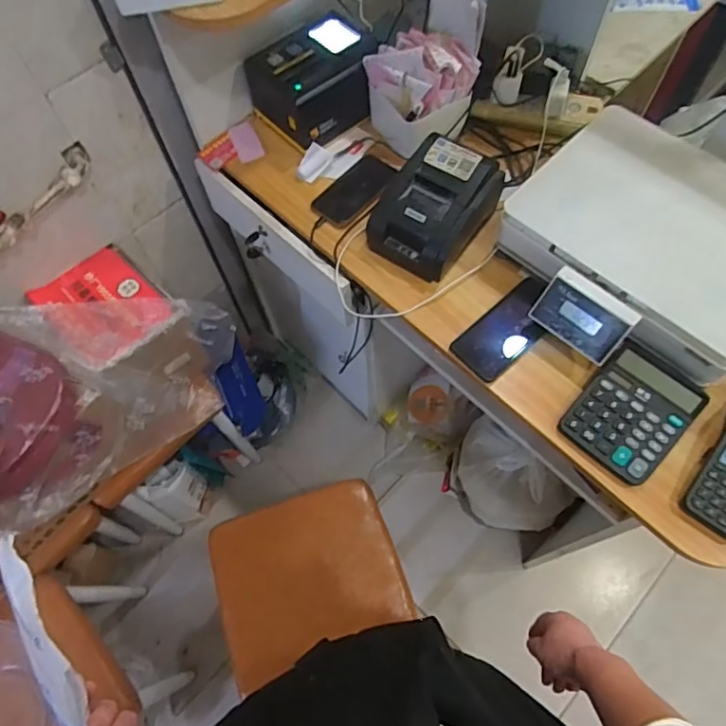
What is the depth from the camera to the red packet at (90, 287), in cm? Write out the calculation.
Opposite edges: (66, 342), (148, 279)
Actual size across the line of sight ≈ 17.7 cm
Size in pixels = √((148 - 66)² + (342 - 279)²) = 103 px
Focal length ≈ 550 px
Depth = focal length × actual size / size in pixels = 550 × 17.7 / 103 = 94.5 cm
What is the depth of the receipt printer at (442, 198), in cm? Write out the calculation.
Opposite edges: (473, 151), (400, 267)
Actual size across the line of sight ≈ 19.4 cm
Size in pixels = √((473 - 400)² + (267 - 151)²) = 137 px
Depth = focal length × actual size / size in pixels = 550 × 19.4 / 137 = 77.9 cm
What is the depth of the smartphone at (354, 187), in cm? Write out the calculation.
Opposite edges: (323, 219), (385, 162)
Actual size across the line of sight ≈ 13.4 cm
Size in pixels = √((385 - 323)² + (219 - 162)²) = 84 px
Depth = focal length × actual size / size in pixels = 550 × 13.4 / 84 = 87.7 cm
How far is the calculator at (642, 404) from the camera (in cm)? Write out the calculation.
Opposite edges: (670, 366), (596, 462)
Actual size across the line of sight ≈ 14.8 cm
Size in pixels = √((670 - 596)² + (462 - 366)²) = 121 px
Depth = focal length × actual size / size in pixels = 550 × 14.8 / 121 = 67.3 cm
